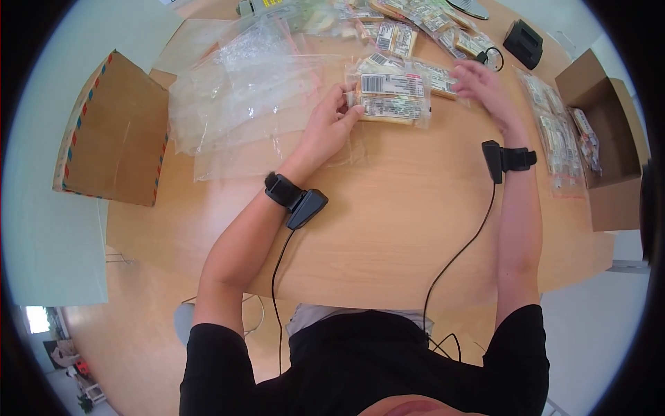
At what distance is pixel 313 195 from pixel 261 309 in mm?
1053

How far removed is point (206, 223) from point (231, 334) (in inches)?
9.75

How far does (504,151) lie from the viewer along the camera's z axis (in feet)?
0.816

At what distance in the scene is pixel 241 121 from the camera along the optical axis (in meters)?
0.366

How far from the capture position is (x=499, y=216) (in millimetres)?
290

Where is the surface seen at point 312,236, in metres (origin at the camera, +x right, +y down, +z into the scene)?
(-0.029, 0.041, 0.357)

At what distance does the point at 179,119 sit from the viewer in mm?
338

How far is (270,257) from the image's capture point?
34.6 cm

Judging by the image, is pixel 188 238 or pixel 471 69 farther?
pixel 188 238

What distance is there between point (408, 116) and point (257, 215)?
29.1 centimetres

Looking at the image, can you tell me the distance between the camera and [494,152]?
0.861 ft

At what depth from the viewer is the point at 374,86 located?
28.8cm

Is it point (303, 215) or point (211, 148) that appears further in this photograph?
point (211, 148)

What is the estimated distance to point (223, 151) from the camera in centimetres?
36.8

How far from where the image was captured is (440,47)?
34.3 centimetres

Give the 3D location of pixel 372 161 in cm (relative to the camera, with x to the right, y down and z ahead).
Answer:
(7.3, -8.6, 35.5)

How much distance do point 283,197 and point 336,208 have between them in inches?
3.83

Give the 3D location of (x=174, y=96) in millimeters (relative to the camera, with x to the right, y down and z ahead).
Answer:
(-370, -276, 353)

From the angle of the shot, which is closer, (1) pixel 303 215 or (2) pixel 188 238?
(1) pixel 303 215

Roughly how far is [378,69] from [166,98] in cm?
48.4

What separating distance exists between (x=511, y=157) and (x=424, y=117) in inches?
6.59
